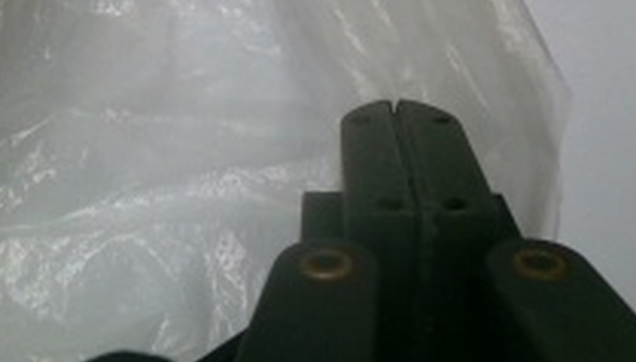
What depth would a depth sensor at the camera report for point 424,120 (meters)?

0.101

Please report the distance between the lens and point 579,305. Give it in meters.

0.066

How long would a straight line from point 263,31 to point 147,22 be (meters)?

0.021

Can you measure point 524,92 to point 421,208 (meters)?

0.042

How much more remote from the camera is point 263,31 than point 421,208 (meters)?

0.039

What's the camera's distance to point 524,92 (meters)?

0.111

